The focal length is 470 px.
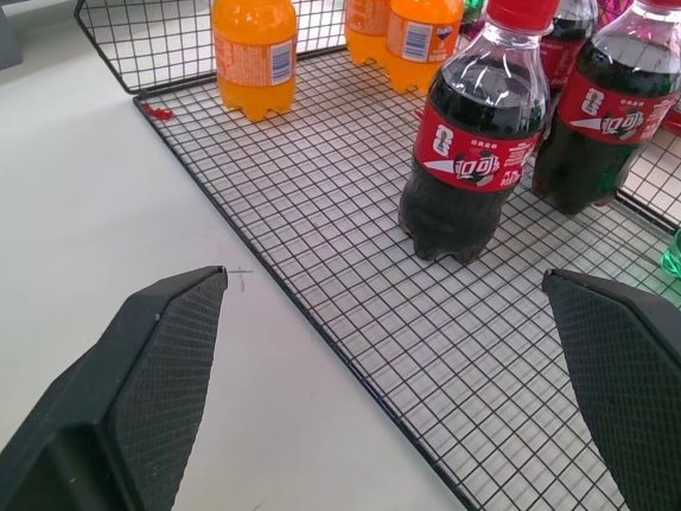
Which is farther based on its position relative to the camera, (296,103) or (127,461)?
(296,103)

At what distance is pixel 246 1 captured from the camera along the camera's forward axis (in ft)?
1.018

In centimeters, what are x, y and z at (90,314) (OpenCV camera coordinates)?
(-13.1, 3.1, 24.7)

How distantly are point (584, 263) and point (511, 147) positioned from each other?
0.423ft

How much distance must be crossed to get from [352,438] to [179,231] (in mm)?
163

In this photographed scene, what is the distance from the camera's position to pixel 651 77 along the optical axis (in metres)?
0.252

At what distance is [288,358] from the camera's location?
0.242m

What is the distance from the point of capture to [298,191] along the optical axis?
0.328 meters

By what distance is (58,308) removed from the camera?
24.7 centimetres

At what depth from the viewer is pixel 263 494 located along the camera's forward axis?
0.198m

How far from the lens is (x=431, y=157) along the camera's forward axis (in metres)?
0.244

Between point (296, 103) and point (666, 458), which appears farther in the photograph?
point (296, 103)

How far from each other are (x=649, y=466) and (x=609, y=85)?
0.840 feet

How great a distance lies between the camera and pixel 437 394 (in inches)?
9.35

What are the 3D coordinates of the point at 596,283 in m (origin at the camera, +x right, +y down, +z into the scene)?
(0.046, 0.005, 0.083)

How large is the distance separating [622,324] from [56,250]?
28.9cm

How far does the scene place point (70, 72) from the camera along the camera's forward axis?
399 mm

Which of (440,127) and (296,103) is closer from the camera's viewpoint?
(440,127)

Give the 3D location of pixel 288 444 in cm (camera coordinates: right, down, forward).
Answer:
(-2.3, 8.6, 21.3)

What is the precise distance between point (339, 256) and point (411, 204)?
5.5 cm

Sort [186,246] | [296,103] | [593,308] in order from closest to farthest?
[593,308], [186,246], [296,103]

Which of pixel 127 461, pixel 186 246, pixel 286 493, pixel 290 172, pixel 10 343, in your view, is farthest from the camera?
pixel 290 172

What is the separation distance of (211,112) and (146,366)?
35.6 centimetres
